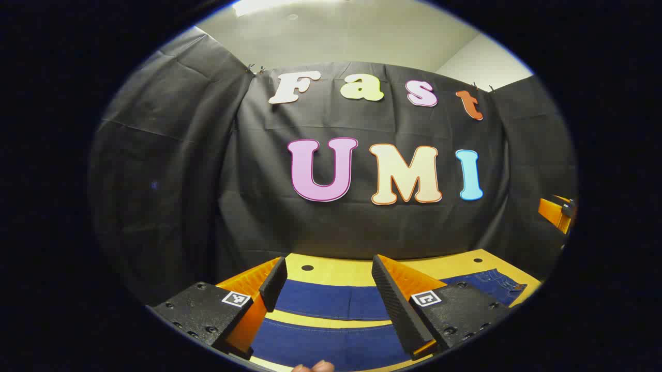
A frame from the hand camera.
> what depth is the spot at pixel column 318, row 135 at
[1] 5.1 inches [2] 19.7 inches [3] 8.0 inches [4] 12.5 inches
2
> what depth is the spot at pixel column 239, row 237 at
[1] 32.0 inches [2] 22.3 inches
2
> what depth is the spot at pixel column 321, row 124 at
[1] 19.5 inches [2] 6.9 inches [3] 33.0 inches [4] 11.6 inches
1
